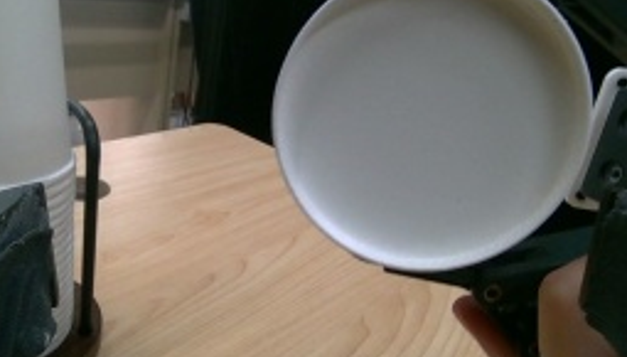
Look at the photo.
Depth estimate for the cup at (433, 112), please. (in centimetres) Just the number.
9.4

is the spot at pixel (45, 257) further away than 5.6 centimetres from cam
yes

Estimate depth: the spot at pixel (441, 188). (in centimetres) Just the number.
9.6

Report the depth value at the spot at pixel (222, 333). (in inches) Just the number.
12.5

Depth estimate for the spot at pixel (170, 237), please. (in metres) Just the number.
0.408

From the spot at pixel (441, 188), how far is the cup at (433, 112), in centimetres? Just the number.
1.3

